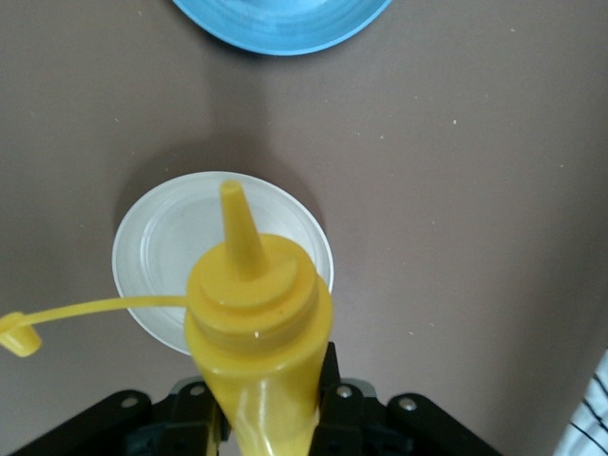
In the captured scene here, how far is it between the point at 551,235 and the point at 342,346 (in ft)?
0.792

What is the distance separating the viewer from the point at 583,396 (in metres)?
0.439

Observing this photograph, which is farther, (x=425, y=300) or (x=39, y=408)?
(x=39, y=408)

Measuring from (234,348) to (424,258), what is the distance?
304 mm

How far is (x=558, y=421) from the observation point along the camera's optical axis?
1.489 feet

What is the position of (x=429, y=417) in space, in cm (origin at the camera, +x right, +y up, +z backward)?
(3.5, -5.3, -10.3)

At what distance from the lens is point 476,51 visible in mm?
301

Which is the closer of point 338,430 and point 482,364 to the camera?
point 338,430

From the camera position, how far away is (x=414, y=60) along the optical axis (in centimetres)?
30.2

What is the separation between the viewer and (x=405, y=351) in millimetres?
408

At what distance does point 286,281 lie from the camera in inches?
3.91

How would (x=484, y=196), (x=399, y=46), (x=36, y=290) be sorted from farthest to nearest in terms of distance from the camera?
(x=36, y=290) > (x=484, y=196) > (x=399, y=46)

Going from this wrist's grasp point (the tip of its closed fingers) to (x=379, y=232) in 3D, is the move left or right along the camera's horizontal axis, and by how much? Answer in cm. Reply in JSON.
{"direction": "right", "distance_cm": 8.1}

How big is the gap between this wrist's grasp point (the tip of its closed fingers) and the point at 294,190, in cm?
19.8

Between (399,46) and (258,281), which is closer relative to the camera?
(258,281)

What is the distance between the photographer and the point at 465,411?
0.443 meters

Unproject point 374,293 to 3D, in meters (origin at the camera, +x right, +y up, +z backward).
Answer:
(0.071, -0.066, -0.379)

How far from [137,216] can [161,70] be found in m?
0.124

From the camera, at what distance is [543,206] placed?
351 mm

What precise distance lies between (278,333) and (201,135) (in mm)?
261

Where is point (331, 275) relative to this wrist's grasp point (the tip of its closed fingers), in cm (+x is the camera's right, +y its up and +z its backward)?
(3.4, 1.7, -17.7)

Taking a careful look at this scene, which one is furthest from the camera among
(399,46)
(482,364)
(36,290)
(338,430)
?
(482,364)

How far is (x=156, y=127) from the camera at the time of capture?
0.314 metres

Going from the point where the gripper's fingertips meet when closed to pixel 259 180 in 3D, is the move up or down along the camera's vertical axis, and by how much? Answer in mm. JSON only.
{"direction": "up", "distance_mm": 100}

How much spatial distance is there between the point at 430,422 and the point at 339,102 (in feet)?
0.873

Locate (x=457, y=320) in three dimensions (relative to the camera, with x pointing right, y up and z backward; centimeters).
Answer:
(16.3, -9.8, -39.5)

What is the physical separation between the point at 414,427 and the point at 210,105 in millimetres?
285
